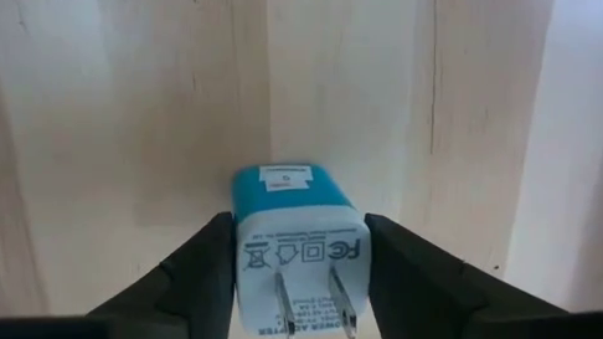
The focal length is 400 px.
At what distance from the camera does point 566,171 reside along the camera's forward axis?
0.158m

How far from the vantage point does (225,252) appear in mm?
84

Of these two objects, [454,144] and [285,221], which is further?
[454,144]

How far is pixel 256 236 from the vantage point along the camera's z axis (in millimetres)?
94

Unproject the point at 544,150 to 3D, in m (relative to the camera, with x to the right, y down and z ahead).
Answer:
(0.087, -0.007, 0.153)

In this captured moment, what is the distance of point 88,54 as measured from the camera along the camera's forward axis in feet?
0.350

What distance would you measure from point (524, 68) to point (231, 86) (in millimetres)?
98

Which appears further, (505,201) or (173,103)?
(505,201)

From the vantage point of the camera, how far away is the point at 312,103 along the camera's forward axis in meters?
0.128

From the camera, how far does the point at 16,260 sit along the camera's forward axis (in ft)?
0.391

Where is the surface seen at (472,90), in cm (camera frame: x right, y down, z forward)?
(5.6, -2.6, 13.9)

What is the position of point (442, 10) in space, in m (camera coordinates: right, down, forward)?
(0.043, -0.049, 0.128)

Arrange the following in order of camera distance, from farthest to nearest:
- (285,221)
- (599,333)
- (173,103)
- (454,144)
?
(454,144)
(173,103)
(285,221)
(599,333)

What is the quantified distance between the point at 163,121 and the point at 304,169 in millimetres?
45

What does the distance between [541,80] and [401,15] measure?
0.187 ft

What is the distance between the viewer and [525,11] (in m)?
0.135

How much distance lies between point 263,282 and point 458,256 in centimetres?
9.2

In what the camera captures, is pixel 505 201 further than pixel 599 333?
Yes

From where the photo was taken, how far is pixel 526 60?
0.460 feet

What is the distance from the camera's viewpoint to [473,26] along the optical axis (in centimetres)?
13.2

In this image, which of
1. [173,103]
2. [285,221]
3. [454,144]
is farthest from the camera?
[454,144]

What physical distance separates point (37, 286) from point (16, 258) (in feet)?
0.037
